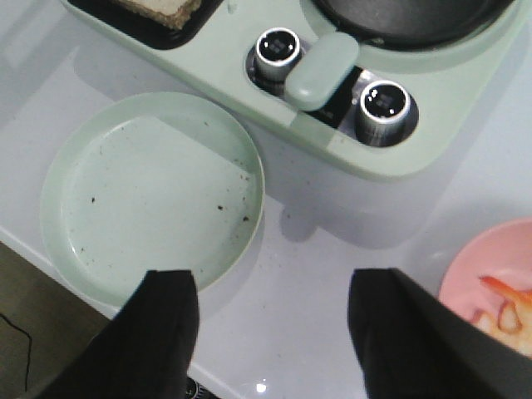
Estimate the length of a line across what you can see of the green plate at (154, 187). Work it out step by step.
Actual span ≈ 18.9 cm
Edges: (40, 218), (263, 174)
Span in the image = √((263 - 40)² + (218 - 174)²) = 227 px
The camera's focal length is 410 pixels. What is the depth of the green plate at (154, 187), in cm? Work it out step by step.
Distance = focal length · actual span / span in the image = 410 · 18.9 / 227 = 34.1 cm
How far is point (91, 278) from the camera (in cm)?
33.2
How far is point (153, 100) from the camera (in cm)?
36.1
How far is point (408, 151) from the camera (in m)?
0.281
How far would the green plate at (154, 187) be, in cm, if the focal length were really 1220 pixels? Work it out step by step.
Distance = focal length · actual span / span in the image = 1220 · 18.9 / 227 = 101.6 cm
